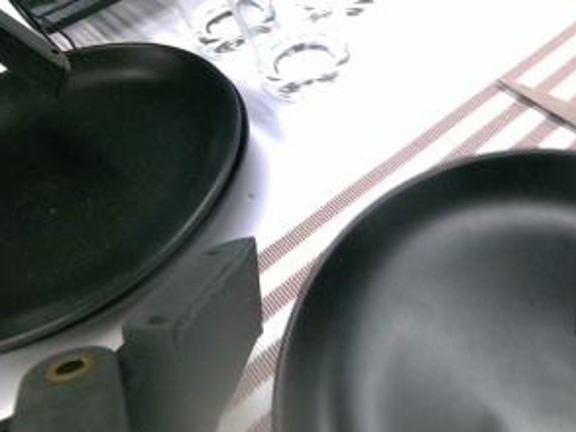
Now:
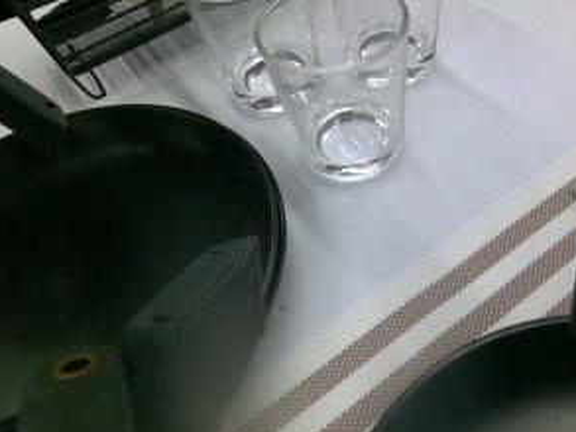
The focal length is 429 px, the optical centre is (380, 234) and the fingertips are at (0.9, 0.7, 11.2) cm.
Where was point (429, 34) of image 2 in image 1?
out of view
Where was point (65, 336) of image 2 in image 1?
[57, 223]
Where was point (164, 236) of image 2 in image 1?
[141, 144]
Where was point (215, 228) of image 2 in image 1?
[186, 136]
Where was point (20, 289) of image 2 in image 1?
[13, 195]
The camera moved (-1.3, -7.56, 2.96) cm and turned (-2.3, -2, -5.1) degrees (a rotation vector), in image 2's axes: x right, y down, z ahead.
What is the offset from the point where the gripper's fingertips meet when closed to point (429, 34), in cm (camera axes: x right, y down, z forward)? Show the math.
In image 1: out of view, so can't triangulate
Depth by eye ≈ 28.1 cm
Right of the camera = (x − centre x) × depth ÷ focal length = (429 − 380) × 28.1 ÷ 429 = 3.2 cm
Down from the camera = (y − centre y) × depth ÷ focal length = (34 − 234) × 28.1 ÷ 429 = -13.1 cm
From the fingertips = (right, down, depth) − fingertips = (3.2, -13.1, 28.1) − (0.9, 0.7, 11.2) = (2.3, -13.8, 16.9) cm
Between the fingers? no
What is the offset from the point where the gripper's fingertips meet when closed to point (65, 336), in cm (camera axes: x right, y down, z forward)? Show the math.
In image 1: (57, 223)
Lens distortion: small
Without the rotation = (57, 223) rotated by (2.3, 2, 5.1) degrees = (82, 179)
Disparity in y = 179 − 336 = -157 px
Pixels from centre = 179 − 234 = -55 px
Depth = (focal length × move down − pixels from centre × move ahead) ÷ disparity = (429 × (-7.56) − (-55) × 2.96) ÷ (-157) = (-3243.24 − (-162.8)) ÷ (-157) = -3080.44 ÷ (-157) = 19.6 cm
Right of the camera ≈ -14.6 cm
Down from the camera ≈ 4.7 cm
From the fingertips = (right, down, depth) − fingertips = (-14.6, 4.7, 19.6) − (0.9, 0.7, 11.2) = (-15.5, 4.0, 8.4) cm
Between the fingers? no
